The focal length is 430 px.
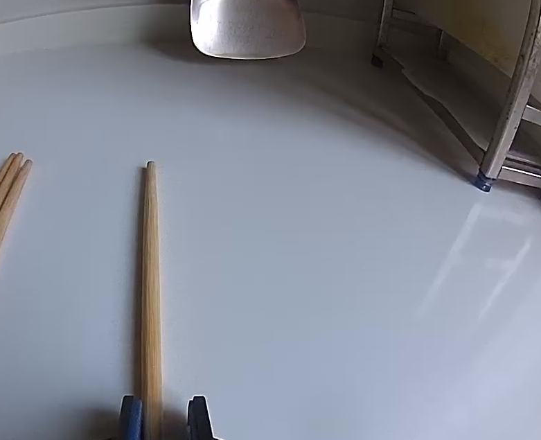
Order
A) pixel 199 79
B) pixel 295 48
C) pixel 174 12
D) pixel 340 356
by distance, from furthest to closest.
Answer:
pixel 174 12 → pixel 295 48 → pixel 199 79 → pixel 340 356

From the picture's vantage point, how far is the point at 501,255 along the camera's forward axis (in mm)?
211

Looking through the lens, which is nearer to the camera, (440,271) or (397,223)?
(440,271)

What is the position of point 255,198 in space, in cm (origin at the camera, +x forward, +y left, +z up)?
(20.8, 0.7, 1.0)

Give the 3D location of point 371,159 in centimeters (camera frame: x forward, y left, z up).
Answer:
(25.7, -6.3, 3.8)

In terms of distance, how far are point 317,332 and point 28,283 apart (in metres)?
0.12

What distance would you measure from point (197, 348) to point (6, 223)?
0.361ft

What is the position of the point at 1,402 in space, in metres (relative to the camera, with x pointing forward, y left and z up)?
(0.109, 0.086, -0.057)

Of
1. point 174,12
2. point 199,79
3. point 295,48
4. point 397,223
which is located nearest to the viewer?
point 397,223

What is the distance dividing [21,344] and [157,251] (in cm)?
6.7

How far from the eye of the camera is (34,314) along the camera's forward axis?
0.453ft

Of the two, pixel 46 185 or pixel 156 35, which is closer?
pixel 46 185

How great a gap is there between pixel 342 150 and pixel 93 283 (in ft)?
0.56

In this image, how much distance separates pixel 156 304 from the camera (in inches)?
5.87

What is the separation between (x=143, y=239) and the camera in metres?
0.17

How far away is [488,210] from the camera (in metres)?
0.24

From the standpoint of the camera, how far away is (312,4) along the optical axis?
40.0 centimetres

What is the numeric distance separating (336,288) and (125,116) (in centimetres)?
17.7

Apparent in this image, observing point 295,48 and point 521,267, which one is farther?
point 295,48

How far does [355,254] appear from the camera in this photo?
0.619ft

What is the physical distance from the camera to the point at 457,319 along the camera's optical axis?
17.0cm

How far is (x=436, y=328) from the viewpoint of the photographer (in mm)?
164

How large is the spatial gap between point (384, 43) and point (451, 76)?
2.92 inches
